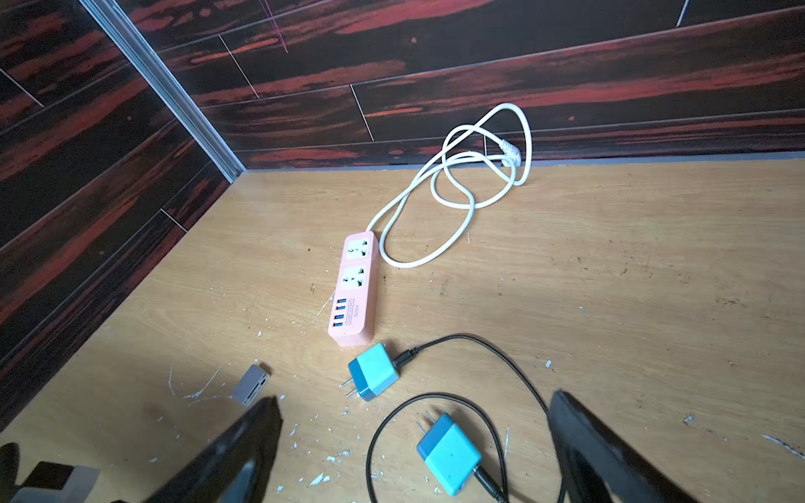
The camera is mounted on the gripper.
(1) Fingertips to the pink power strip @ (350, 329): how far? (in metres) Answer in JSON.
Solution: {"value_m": 0.261}
